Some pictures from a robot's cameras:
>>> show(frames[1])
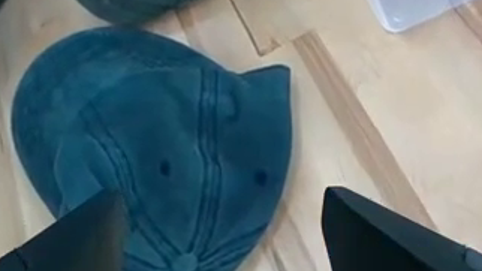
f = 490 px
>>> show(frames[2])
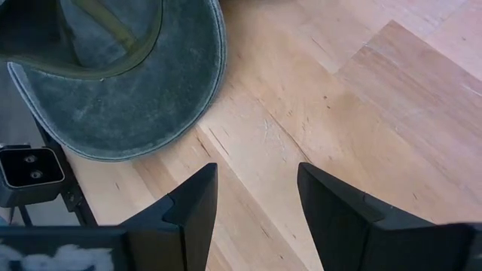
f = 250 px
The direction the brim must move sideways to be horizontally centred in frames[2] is right.
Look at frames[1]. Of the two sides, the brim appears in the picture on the left.
